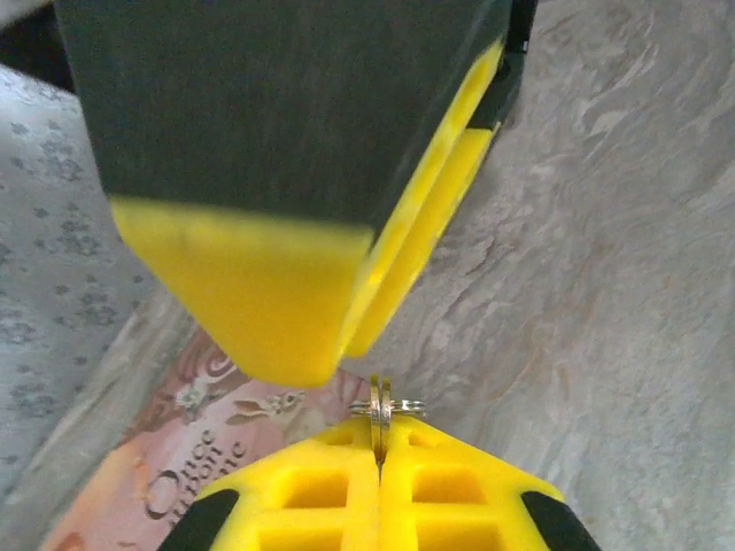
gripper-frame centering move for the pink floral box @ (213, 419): left 102 mm; down 129 mm
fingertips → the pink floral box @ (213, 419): 218 mm
